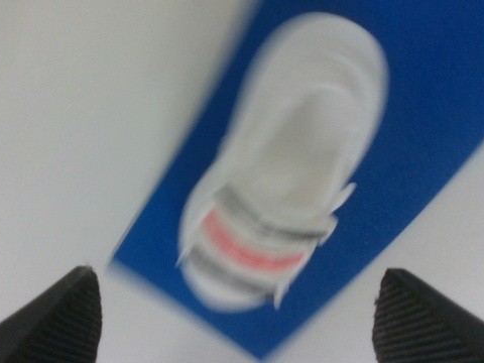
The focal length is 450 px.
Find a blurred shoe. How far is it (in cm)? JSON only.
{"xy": [292, 160], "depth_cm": 18.6}
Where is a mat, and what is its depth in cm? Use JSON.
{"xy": [463, 82], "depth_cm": 16.7}
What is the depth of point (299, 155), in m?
0.185
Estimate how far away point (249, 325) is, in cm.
22.0
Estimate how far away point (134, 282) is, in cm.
22.2
